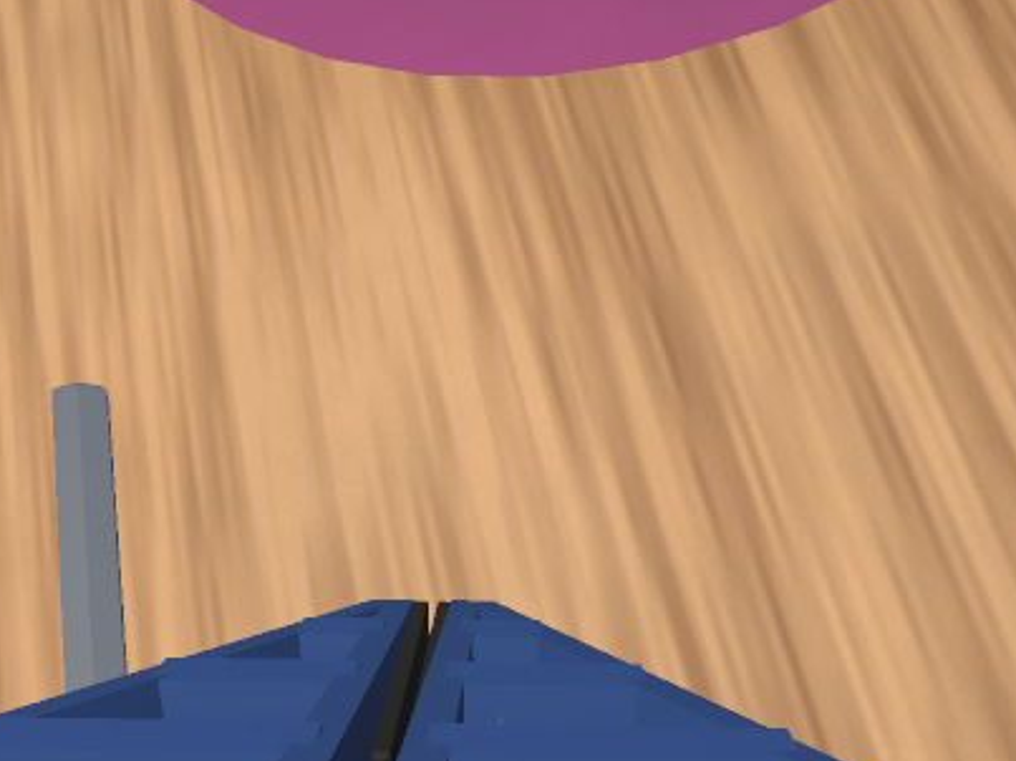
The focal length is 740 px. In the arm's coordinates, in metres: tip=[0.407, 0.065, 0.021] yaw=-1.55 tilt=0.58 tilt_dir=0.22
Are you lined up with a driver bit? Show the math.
Driver bit: at (86, 537)
Spot straight below the gripper: (478, 639)
Gap right in the image ≈ -0.062 m
Gap up in the image ≈ 0.015 m
Image right, in the arm's axes = (cos(yaw), sin(yaw)) = (cos(-1.55), sin(-1.55)) = (0.021, -1.000)
Image up, in the arm's axes = (-sin(yaw), cos(yaw)) = (1.000, 0.021)
Move = gap right × image right + gap up × image up = -0.062 × (0.021, -1.000) + 0.015 × (1.000, 0.021) = (0.014, 0.062) m
Goal = tip + move = (0.407, 0.065) + (0.014, 0.062) = (0.421, 0.127) m
Distance to move = √(0.014² + 0.062²) = 0.064 m
Lined up (within 0.02 m)? 0.064 ≥ 0.02, so no
